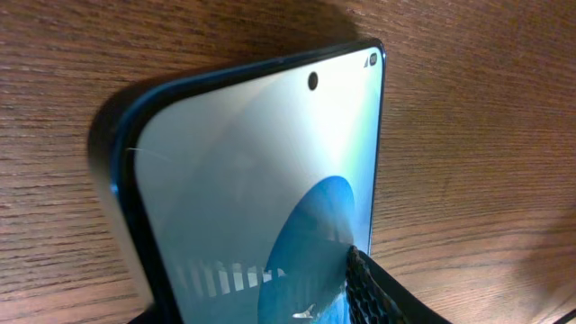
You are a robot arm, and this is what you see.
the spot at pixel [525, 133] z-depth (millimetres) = 124
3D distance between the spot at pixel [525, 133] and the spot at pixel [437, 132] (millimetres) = 50
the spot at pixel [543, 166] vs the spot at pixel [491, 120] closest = spot at pixel [491, 120]
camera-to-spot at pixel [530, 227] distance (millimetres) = 158
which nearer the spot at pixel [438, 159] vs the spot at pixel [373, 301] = spot at pixel [373, 301]
